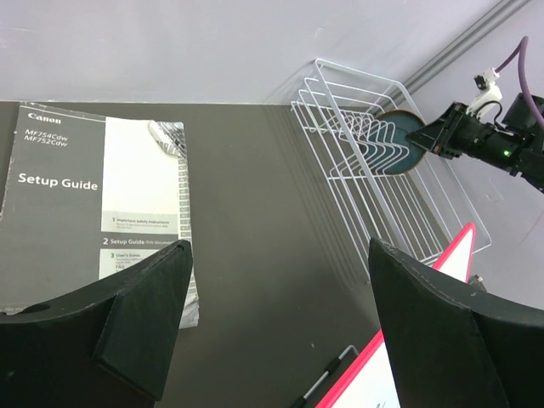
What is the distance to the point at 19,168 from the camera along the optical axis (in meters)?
0.33

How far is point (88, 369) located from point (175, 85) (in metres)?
0.46

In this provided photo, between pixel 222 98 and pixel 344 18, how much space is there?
0.23 metres

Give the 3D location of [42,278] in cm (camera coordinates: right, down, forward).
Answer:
(-21.6, 6.8, 30.3)

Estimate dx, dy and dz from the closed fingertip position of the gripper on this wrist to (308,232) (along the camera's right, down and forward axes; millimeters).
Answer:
(50, 26, 385)

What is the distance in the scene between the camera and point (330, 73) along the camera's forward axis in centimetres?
62.3

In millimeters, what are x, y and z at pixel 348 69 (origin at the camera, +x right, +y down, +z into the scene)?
(138, -260, 635)

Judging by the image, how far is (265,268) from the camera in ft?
1.50

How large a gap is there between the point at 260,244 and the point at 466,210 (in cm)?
59.0

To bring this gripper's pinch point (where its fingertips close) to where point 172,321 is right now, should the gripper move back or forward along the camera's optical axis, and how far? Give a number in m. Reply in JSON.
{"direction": "back", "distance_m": 0.024}

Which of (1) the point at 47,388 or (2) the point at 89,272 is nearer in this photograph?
(1) the point at 47,388

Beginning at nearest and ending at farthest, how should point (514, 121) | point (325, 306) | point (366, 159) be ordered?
1. point (325, 306)
2. point (514, 121)
3. point (366, 159)

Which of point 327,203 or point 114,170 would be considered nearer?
point 114,170

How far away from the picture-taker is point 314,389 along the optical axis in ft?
1.36

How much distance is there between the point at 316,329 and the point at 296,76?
1.370 feet

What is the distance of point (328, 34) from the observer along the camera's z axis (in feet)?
1.70

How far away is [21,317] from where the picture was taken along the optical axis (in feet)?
0.22

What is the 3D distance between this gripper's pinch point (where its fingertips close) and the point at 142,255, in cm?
26.0

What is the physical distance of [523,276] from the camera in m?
0.75

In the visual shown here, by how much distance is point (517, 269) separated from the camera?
751 millimetres

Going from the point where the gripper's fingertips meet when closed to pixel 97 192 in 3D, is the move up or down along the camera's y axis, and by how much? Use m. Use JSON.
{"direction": "up", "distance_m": 0.032}

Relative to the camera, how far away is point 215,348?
0.37 metres

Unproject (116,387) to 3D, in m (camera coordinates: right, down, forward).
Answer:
(-0.041, 0.047, 0.085)

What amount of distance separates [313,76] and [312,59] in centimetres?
5.1

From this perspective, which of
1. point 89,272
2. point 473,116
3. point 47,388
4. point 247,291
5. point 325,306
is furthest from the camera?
point 473,116

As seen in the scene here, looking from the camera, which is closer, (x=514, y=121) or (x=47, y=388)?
(x=47, y=388)
